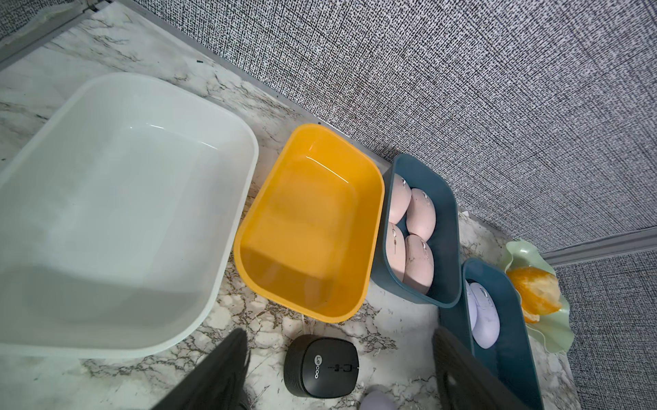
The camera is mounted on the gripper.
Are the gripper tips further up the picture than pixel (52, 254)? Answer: no
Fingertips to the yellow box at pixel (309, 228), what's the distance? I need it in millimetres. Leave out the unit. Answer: 248
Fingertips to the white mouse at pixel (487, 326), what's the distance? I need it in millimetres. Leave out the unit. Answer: 429
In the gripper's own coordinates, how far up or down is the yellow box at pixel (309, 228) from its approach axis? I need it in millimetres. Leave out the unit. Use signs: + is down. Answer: 90
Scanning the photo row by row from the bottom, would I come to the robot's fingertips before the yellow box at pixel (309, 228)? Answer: yes
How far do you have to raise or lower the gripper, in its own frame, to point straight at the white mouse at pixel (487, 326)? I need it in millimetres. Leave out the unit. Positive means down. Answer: 266
